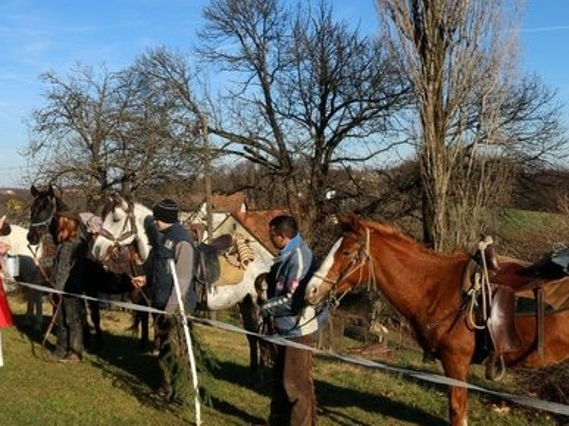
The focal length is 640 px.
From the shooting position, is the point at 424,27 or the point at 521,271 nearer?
the point at 521,271

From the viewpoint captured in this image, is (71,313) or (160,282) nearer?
(160,282)

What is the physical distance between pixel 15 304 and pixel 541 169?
22.1 m

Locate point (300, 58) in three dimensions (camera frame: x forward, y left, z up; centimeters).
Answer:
(3171, -78, 761)

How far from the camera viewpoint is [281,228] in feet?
18.5

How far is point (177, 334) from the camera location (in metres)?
5.95

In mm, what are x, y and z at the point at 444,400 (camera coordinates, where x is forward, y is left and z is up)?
(7514, -1841, -2161)

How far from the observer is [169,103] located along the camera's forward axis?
29864mm

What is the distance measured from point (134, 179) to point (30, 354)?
62.3 ft

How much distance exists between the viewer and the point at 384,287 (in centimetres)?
572

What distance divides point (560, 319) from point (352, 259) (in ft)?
5.76

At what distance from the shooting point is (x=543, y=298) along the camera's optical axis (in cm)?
538

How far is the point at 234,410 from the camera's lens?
6.64m

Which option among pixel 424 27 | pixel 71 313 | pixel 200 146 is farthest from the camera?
pixel 200 146

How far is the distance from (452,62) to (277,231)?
1403 centimetres

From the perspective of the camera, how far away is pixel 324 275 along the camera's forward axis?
5.37 metres

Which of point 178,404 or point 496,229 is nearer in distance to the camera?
point 178,404

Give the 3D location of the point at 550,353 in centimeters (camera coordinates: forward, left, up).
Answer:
(546, -220, -117)

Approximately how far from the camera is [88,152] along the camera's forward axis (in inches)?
1072

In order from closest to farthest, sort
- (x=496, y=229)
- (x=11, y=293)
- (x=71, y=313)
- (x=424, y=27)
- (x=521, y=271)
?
(x=521, y=271) < (x=71, y=313) < (x=11, y=293) < (x=424, y=27) < (x=496, y=229)

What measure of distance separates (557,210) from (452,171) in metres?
3.47

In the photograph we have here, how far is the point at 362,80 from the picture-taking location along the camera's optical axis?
30272 millimetres

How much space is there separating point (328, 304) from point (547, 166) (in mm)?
24557
